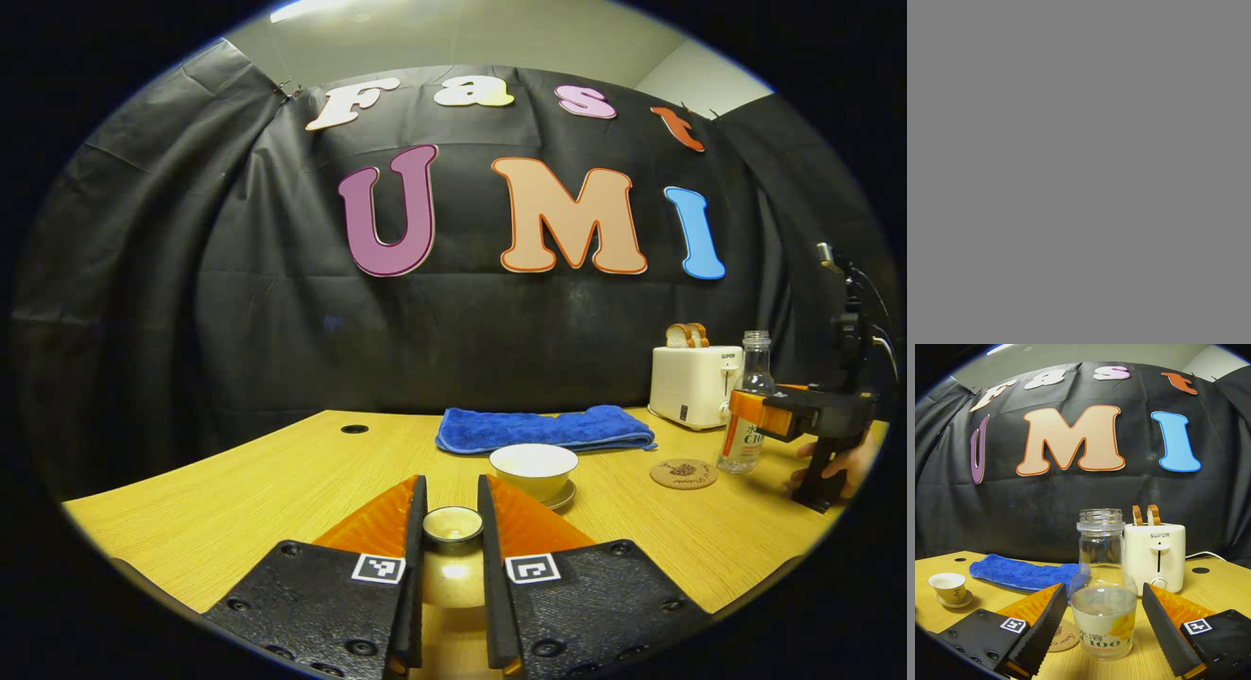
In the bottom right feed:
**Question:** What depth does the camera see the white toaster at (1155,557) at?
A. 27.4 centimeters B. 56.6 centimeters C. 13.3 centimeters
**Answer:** A.

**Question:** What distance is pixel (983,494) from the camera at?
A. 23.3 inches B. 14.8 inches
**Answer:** A.

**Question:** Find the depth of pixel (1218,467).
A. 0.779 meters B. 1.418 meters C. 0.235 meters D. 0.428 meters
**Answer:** D.

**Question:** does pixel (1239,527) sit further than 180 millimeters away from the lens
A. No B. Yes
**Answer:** B.

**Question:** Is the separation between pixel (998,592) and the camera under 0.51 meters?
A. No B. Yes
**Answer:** B.

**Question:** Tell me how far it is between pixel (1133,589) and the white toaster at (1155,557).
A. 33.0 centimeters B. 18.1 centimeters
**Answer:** B.

